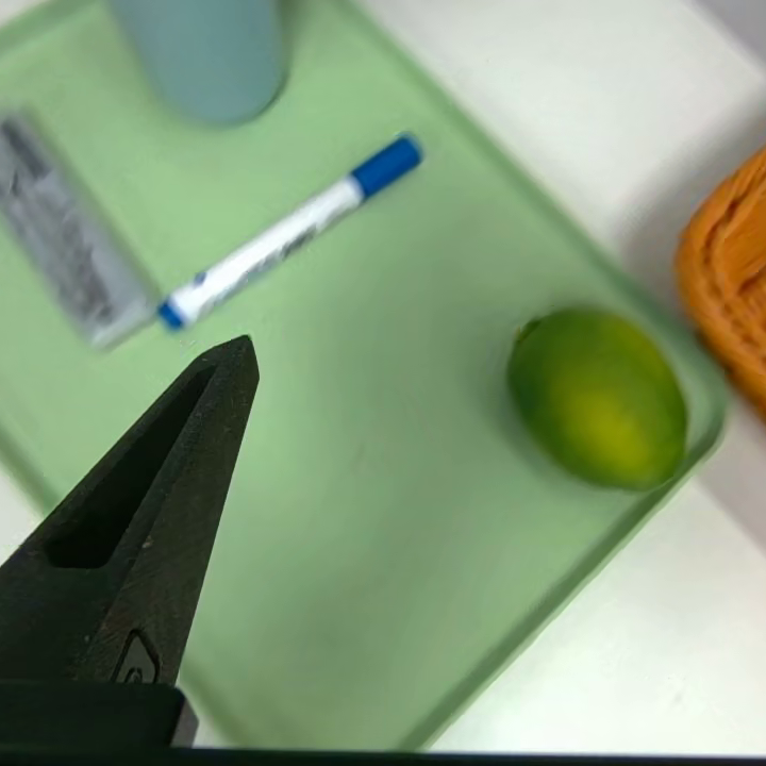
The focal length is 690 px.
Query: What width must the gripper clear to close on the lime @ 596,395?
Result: My estimate is 6.0 centimeters.
